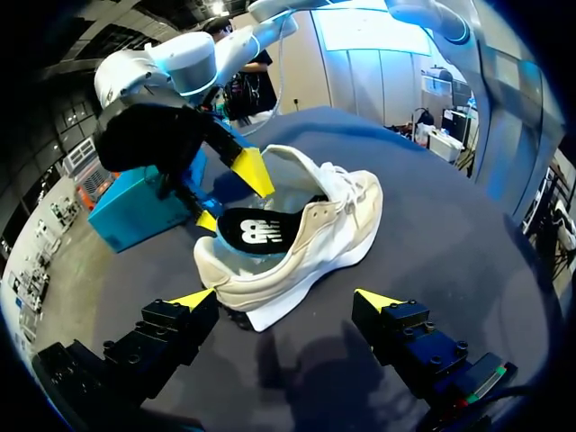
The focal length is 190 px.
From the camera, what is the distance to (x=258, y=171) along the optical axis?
0.468 feet

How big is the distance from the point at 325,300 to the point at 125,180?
72.7cm

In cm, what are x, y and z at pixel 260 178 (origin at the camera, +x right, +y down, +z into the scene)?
(-2.0, -3.2, 14.3)

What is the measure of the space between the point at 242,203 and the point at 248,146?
10.14 inches

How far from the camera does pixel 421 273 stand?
19.9cm

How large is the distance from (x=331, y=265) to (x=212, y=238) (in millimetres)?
141

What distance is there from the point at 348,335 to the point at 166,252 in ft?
1.19

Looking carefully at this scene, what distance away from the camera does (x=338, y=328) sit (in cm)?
18.5

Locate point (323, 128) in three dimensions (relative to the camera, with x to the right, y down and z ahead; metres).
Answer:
(0.135, -0.334, 0.624)

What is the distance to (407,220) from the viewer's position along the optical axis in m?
0.27

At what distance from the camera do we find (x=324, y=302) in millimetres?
211

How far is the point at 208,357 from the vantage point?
0.591 feet

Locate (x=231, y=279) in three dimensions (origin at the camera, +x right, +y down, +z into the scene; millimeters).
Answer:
(-47, 51, 154)

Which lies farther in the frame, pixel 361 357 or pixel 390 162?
pixel 390 162

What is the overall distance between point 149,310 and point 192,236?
1.079 ft

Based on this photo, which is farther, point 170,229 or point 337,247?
point 170,229

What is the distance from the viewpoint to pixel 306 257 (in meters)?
0.17

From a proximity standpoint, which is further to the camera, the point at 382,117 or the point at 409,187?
the point at 382,117

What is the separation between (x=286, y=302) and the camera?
201 millimetres

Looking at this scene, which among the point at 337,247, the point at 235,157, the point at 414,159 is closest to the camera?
the point at 235,157

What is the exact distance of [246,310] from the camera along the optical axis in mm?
180

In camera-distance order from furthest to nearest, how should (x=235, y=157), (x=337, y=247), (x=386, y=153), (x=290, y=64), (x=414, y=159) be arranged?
(x=290, y=64) > (x=386, y=153) > (x=414, y=159) > (x=337, y=247) > (x=235, y=157)

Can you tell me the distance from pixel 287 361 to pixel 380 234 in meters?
0.21
